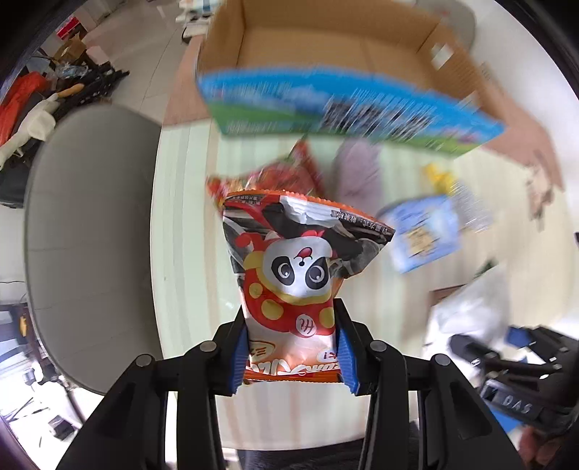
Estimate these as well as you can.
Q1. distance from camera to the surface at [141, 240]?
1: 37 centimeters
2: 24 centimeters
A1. 2

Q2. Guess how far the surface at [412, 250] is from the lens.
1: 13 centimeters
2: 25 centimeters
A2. 2

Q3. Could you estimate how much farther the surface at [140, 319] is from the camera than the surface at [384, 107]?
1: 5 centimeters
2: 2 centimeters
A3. 1

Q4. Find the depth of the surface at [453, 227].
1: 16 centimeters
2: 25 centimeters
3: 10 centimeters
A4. 2

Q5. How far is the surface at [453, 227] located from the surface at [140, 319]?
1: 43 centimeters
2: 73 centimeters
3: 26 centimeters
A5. 1

